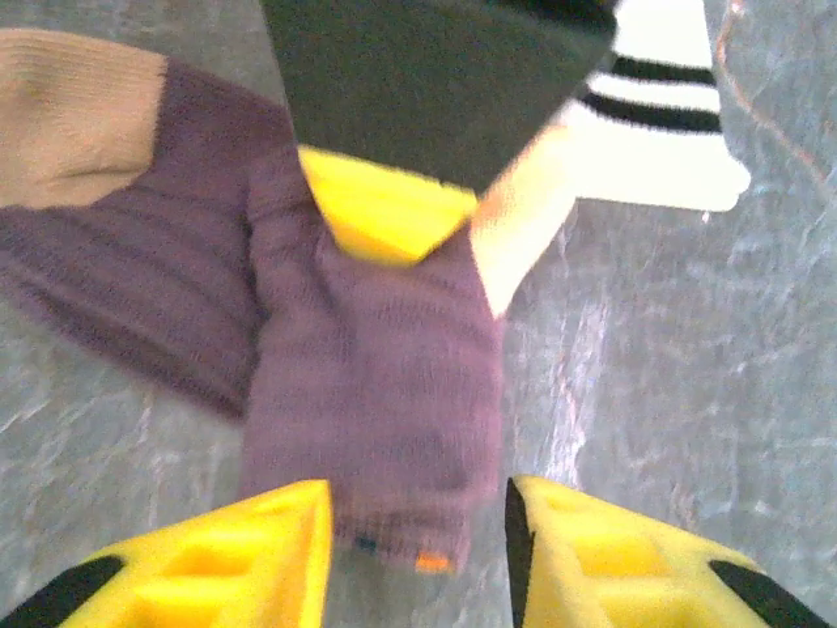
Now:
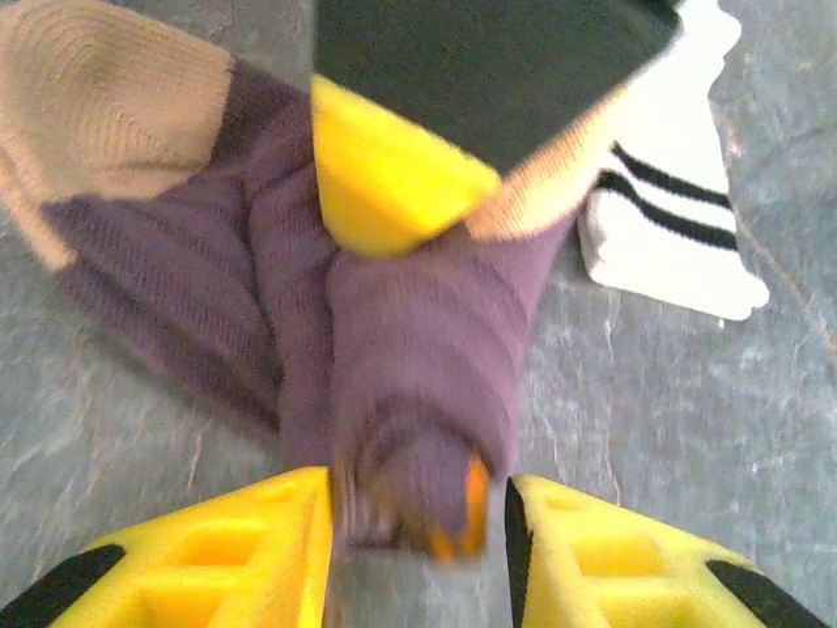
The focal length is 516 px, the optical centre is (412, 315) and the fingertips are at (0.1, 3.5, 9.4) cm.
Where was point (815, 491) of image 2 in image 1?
[818, 384]
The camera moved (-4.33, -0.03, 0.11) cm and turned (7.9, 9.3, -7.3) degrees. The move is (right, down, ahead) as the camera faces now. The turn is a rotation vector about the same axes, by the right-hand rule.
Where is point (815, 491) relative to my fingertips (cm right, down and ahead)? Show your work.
In image 1: (818, 384)
Lens distortion: small
With the camera's turn undone = (818, 384) rotated by (-7.9, -9.3, 7.3) degrees = (692, 490)
Parallax in x = 692 - 815 = -123 px
Pixels from centre = 692 - 412 = 280 px
Depth = (focal length × move right - pixels from centre × move ahead) / parallax = (516 × (-4.33) - 280 × 0.11) / (-123) = (-2234.28 - 30.8) / (-123) = -2265.08 / (-123) = 18.4 cm
Right of the camera ≈ 14.6 cm
Down from the camera ≈ 6.4 cm
From the fingertips = (right, down, depth) - fingertips = (14.6, 6.4, 18.4) - (0.1, 3.5, 9.4) = (14.5, 2.9, 9.0) cm
Between the fingers? no
